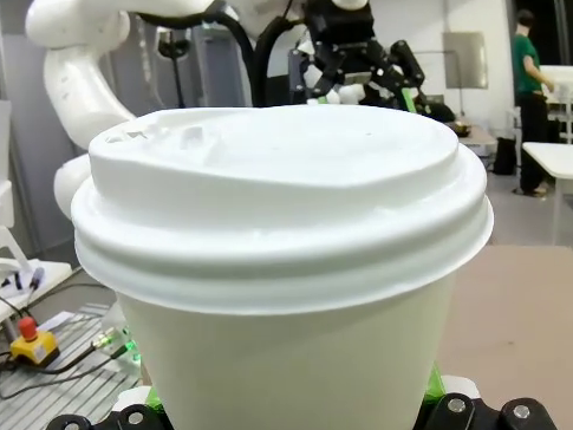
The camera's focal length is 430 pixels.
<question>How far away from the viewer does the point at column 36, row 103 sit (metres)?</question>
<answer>3.22 m.</answer>
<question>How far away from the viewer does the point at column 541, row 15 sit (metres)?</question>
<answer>4.79 m.</answer>
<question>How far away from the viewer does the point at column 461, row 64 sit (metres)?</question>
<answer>5.40 m.</answer>
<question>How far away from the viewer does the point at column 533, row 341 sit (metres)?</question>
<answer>0.46 m.</answer>
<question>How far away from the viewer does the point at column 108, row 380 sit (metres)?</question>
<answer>0.71 m.</answer>
